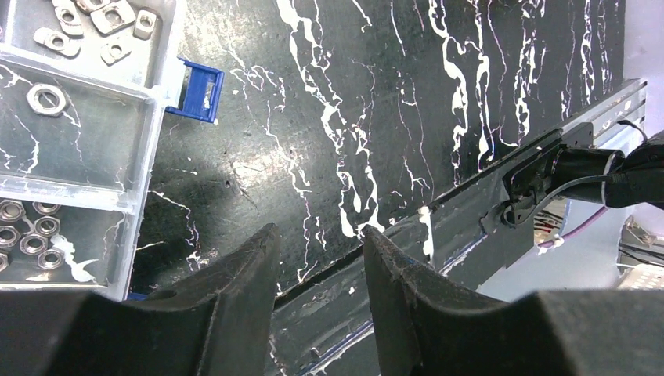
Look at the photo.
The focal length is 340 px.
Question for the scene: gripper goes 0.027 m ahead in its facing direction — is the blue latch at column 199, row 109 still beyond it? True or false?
true

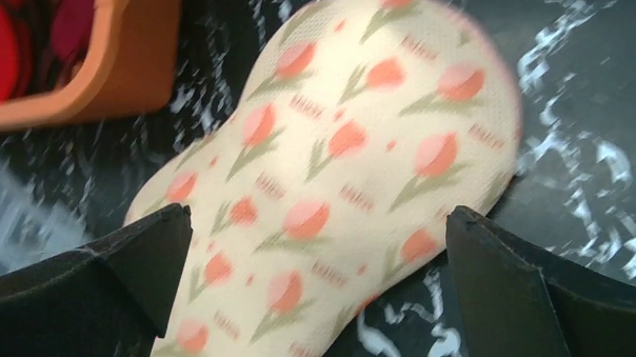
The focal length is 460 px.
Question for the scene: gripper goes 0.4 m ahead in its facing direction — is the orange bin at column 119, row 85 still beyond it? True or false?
false

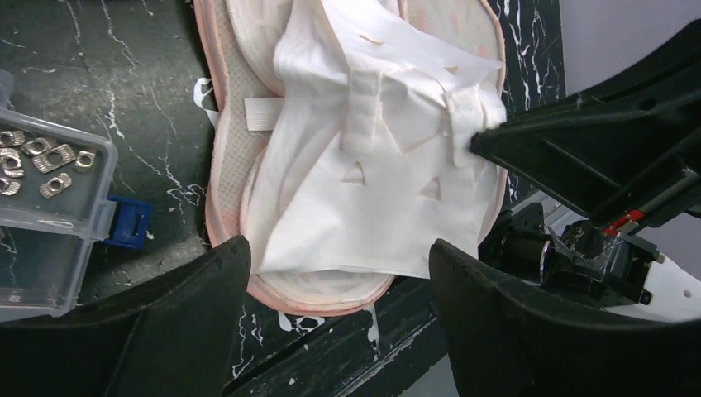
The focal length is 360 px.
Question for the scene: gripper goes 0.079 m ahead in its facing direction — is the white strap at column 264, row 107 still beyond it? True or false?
true

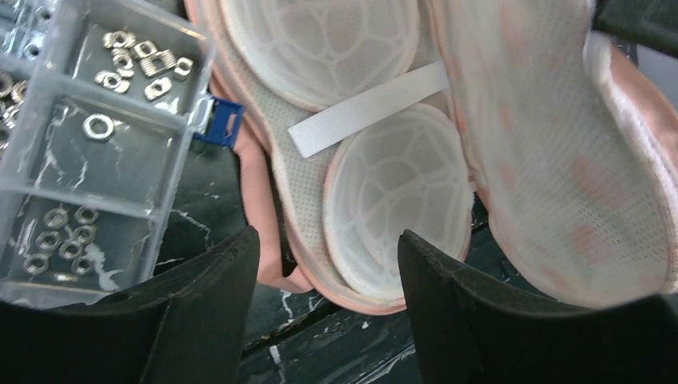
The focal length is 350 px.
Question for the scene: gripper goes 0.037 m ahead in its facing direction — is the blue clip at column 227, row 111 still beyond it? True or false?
true

